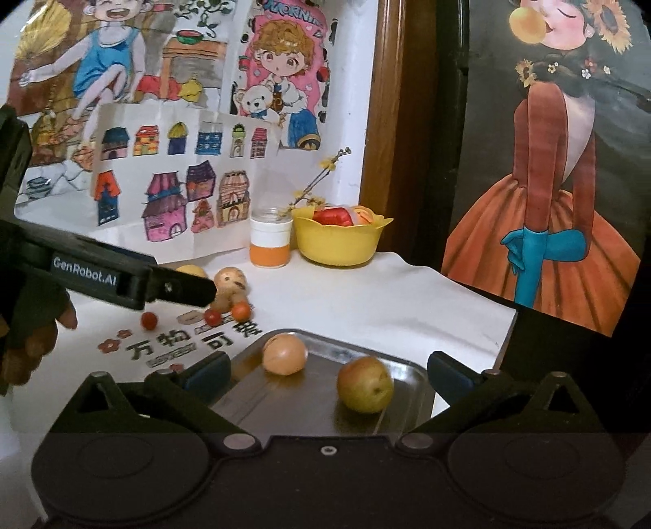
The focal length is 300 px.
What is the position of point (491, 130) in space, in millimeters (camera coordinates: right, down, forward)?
(450, -413, 672)

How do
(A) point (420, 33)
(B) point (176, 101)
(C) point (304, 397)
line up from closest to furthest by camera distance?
(C) point (304, 397) < (B) point (176, 101) < (A) point (420, 33)

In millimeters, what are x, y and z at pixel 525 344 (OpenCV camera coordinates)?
(603, 194, 770)

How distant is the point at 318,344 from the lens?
0.360 meters

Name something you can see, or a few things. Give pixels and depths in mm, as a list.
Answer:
- yellow-green fruit [365,385]: 249 mm
- yellow bowl [340,242]: 576 mm
- pale orange fruit [284,354]: 304 mm
- white-and-orange jar [271,242]: 570 mm
- metal tray [411,368]: 321 mm

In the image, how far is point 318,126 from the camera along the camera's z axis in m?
0.649

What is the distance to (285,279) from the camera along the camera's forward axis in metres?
0.553

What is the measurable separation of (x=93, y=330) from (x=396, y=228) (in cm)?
71.5

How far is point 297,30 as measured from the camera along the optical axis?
0.487 m

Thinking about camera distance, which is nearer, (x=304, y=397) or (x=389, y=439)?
(x=389, y=439)

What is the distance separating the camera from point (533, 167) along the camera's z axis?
635 mm

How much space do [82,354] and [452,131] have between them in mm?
961

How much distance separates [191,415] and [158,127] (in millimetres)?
472

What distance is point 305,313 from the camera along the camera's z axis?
0.449 metres

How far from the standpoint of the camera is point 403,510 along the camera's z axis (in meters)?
0.037

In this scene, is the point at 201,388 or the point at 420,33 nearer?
the point at 201,388

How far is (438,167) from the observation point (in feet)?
2.636

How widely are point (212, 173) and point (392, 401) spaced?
1.479 feet
